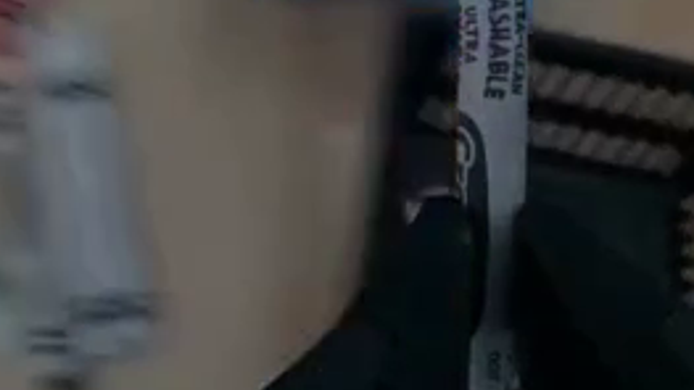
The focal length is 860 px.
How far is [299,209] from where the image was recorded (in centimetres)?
24.2

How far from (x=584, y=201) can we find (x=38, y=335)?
15.3 centimetres

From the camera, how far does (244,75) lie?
252 mm

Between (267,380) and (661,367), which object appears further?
(267,380)

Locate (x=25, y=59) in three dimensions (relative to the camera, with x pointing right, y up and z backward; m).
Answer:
(-0.089, 0.038, -0.242)

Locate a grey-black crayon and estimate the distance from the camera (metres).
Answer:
(492, 9), 0.099 metres

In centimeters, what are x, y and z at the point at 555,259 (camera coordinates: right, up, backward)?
(2.1, -0.6, -8.5)

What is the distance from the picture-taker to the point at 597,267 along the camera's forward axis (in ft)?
0.273

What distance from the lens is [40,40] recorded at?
24.4 centimetres

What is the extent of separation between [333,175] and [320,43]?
4.2 cm

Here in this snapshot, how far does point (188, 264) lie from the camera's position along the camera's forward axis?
0.769 ft

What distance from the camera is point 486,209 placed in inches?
3.98

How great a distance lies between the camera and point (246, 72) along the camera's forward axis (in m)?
0.252

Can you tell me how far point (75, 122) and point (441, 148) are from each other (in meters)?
0.100

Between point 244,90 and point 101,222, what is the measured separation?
5.4 cm

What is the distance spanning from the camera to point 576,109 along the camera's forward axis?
22.8 cm
